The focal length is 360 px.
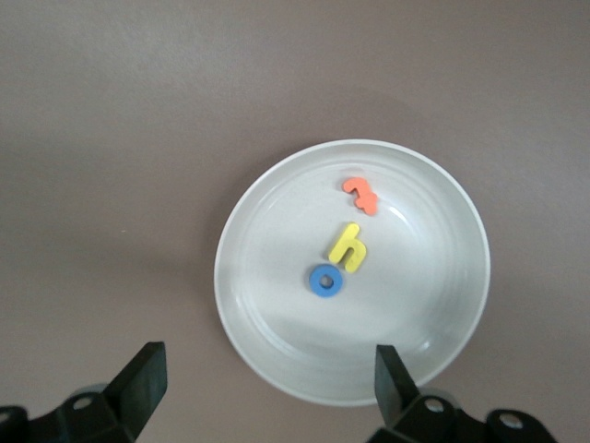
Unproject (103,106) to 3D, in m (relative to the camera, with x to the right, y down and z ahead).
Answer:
(-0.141, -0.085, 0.258)

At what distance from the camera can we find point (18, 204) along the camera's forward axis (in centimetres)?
26.9

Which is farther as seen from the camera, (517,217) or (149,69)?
(517,217)

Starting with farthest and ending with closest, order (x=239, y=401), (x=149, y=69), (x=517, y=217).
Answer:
(x=239, y=401), (x=517, y=217), (x=149, y=69)

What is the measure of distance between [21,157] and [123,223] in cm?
8.8

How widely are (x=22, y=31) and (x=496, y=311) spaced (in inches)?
16.23

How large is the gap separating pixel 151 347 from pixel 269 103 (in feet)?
0.61

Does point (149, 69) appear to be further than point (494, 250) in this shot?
No

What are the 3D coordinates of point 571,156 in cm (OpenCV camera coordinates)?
(20.9, -5.1, 26.9)

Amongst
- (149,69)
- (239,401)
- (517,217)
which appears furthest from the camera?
(239,401)

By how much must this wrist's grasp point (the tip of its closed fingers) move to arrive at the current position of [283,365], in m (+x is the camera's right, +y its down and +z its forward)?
(0.000, 0.052, 0.117)

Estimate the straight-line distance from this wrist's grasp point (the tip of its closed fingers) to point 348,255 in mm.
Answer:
124

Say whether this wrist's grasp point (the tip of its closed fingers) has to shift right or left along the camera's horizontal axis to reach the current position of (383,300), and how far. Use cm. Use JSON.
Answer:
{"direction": "right", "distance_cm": 7.9}

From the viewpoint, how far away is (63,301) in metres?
0.28

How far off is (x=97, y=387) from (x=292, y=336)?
163 mm

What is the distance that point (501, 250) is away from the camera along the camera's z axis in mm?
281

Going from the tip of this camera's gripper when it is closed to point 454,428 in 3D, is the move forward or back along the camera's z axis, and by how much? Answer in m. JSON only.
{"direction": "back", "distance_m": 0.068}

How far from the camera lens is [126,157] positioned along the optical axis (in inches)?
10.41

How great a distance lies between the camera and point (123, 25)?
24.8 centimetres

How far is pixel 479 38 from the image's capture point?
254 mm

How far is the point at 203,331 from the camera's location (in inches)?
11.39

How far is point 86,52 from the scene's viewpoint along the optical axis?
251 millimetres

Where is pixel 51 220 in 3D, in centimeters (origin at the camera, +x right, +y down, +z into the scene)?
(-18.9, -0.2, 27.2)

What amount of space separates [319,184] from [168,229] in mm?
121

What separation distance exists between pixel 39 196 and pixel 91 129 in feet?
0.22

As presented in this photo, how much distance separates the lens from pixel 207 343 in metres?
0.29

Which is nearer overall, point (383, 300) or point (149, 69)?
point (149, 69)
